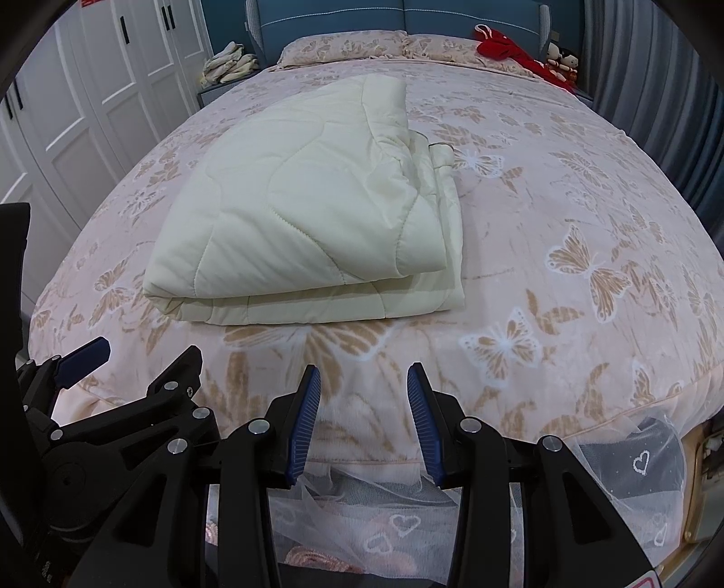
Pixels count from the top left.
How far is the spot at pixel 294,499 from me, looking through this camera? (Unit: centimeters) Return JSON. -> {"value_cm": 16.6}
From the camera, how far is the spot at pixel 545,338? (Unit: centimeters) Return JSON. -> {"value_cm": 20.5}
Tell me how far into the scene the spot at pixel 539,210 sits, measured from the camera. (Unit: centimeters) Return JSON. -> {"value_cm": 29.7}
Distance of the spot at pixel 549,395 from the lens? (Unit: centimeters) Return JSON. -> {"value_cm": 18.2}
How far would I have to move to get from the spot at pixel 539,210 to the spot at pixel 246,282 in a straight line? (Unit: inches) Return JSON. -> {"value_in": 13.6}
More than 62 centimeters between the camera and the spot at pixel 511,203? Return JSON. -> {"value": false}
